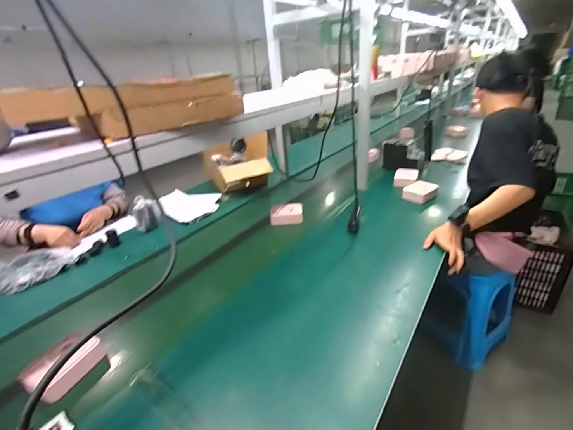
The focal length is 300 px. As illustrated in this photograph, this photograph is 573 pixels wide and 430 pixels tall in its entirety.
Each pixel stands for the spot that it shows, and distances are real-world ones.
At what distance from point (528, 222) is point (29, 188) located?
4.975 feet

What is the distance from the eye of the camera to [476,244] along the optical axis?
1.132 meters

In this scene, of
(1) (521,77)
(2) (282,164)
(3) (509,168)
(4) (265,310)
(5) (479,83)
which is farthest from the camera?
(2) (282,164)

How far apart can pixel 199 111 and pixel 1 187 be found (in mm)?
333

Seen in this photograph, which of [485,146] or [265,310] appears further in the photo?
[485,146]

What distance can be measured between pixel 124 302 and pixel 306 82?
96.5 centimetres

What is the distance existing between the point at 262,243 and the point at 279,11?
1001 millimetres

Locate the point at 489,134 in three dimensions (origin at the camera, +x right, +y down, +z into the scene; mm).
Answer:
(708, -279, 1037)

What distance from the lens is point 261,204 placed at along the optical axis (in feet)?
4.480

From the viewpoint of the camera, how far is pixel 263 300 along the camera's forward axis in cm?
84.1

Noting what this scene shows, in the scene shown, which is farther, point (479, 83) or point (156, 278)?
point (479, 83)

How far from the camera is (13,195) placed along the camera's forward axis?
16.08 inches

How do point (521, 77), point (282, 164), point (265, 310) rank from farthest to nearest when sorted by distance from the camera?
point (282, 164), point (521, 77), point (265, 310)

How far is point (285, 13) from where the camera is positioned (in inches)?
49.79

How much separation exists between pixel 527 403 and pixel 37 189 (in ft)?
5.416

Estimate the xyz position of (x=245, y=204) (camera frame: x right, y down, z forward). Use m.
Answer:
(-0.184, -0.046, 1.337)

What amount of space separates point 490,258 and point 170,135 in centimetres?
117.7

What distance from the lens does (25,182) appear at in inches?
16.39

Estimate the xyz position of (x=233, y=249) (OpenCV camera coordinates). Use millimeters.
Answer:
(-180, 118, 1004)

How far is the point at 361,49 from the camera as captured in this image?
1.124 meters

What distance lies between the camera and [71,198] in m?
1.227

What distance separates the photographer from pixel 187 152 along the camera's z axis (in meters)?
0.635
